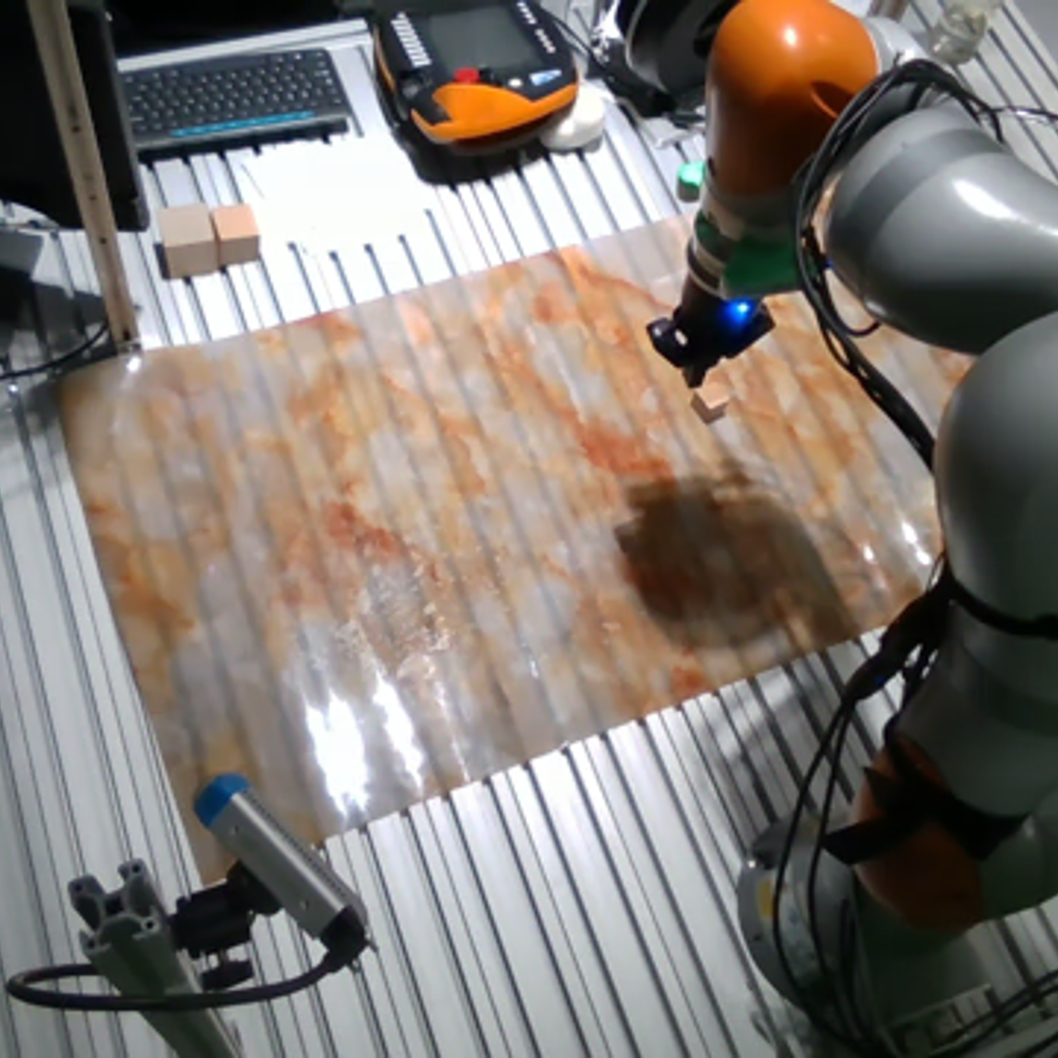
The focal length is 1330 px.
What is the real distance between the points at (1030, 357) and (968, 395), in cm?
3.8
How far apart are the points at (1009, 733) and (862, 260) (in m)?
0.327
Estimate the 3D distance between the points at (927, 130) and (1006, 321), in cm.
13.9
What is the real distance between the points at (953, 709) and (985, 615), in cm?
9.8
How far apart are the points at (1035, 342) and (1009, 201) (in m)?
0.132
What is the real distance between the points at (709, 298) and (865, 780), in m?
0.457
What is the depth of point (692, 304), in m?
1.225
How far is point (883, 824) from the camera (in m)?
0.957
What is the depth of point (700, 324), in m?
1.252
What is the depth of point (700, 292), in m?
1.205
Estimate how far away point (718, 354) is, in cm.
130.0
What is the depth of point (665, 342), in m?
1.259
